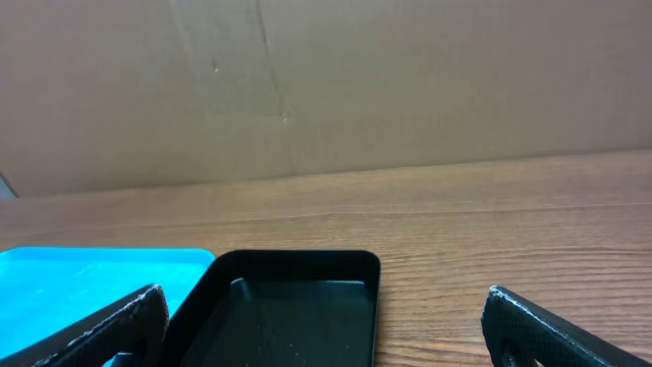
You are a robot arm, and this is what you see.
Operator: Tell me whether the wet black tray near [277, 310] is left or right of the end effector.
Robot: left
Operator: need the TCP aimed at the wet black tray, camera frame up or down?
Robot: down
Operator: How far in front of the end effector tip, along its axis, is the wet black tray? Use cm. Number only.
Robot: 18.4
